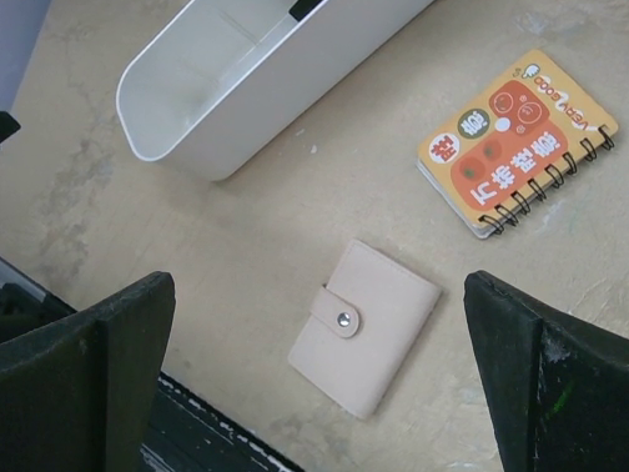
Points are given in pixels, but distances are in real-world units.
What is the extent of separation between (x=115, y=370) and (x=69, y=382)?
19 millimetres

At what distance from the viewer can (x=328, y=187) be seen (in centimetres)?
39.0

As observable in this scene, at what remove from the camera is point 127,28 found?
1.821 ft

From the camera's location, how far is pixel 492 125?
0.324m

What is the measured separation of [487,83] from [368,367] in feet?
0.704

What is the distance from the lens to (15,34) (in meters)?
0.659

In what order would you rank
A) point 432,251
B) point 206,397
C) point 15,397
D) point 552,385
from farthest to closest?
point 206,397, point 432,251, point 552,385, point 15,397

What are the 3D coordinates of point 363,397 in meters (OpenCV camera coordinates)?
(0.033, 0.109, 0.331)

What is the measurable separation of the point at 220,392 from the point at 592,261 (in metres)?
0.297

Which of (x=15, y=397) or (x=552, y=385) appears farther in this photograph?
(x=552, y=385)

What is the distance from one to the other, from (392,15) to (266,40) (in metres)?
0.132

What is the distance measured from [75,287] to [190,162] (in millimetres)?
232

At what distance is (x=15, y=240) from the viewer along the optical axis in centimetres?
59.5

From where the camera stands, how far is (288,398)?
0.379 meters

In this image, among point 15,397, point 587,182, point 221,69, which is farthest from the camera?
point 221,69

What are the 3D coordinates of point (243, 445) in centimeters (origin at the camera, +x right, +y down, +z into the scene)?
(-5.6, 16.5, 38.9)

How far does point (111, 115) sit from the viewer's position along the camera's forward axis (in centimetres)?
54.3

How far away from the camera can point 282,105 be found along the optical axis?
0.386 meters

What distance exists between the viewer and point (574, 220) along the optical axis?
30.0cm

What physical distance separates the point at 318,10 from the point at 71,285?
0.391 metres

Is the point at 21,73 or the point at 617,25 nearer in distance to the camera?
the point at 617,25

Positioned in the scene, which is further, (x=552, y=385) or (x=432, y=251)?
(x=432, y=251)

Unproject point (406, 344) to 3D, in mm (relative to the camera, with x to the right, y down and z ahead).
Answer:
(61, 72, 327)
